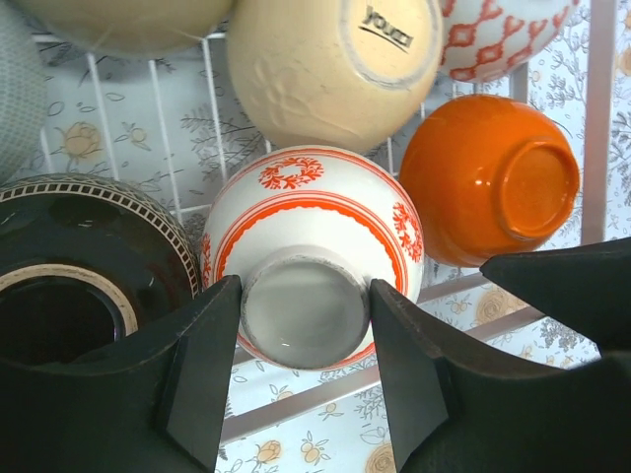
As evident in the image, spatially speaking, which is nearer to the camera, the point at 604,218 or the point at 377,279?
the point at 377,279

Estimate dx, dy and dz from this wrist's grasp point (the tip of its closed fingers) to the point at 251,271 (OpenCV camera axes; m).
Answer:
(-0.020, -0.006, 0.000)

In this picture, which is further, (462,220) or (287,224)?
(462,220)

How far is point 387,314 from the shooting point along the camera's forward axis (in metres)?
0.12

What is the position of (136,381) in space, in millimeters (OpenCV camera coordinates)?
(-28, 23, 62)

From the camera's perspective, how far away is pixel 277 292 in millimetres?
141

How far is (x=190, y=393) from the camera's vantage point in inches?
3.52

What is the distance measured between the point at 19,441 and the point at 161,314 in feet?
0.38

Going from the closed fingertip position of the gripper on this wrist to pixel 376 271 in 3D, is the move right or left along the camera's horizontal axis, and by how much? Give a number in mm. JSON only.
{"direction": "right", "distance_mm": 28}

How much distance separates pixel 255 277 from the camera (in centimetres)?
13.8

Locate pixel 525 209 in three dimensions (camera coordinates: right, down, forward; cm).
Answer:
(12.3, -1.7, 21.7)

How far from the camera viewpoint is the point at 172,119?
0.23 meters

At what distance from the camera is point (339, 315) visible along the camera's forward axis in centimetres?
14.4

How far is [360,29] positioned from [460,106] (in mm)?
106

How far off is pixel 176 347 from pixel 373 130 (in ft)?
0.43

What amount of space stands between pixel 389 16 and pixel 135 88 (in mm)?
147

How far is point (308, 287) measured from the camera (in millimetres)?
141

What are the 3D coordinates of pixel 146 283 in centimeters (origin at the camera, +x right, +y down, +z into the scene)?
(-6.1, 1.6, 14.7)

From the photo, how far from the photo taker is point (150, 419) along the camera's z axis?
0.219 feet

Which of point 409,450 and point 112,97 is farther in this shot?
point 112,97

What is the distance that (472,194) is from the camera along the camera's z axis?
214mm

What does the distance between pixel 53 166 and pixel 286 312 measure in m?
0.16

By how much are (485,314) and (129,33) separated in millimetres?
354

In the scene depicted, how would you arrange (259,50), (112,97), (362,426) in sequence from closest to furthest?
(259,50) < (112,97) < (362,426)

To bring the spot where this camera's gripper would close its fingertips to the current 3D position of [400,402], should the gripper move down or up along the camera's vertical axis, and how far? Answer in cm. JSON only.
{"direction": "down", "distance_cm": 2.4}

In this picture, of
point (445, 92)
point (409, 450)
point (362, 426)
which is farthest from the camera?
point (362, 426)

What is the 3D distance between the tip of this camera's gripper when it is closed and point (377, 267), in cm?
2.9
